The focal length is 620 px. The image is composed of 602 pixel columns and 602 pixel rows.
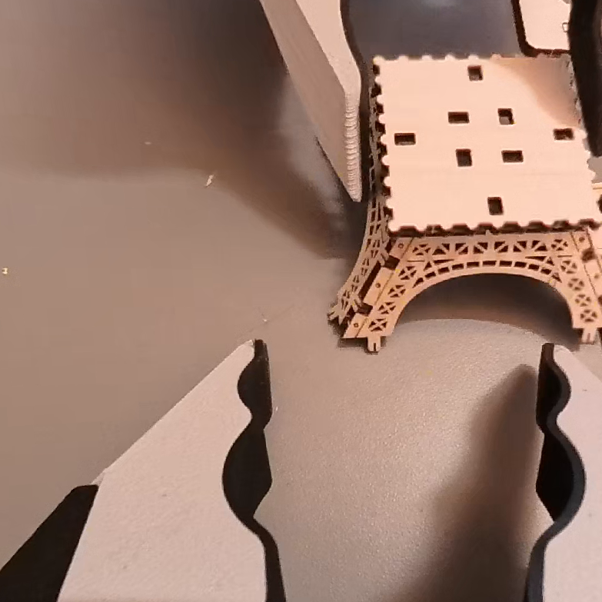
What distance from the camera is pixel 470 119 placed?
143mm

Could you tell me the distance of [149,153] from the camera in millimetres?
186

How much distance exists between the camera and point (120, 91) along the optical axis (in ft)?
0.640

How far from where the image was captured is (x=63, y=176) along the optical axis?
18.4 centimetres

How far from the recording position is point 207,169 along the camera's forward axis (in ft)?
0.599

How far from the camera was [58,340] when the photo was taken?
0.163 m

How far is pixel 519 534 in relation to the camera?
0.438 feet
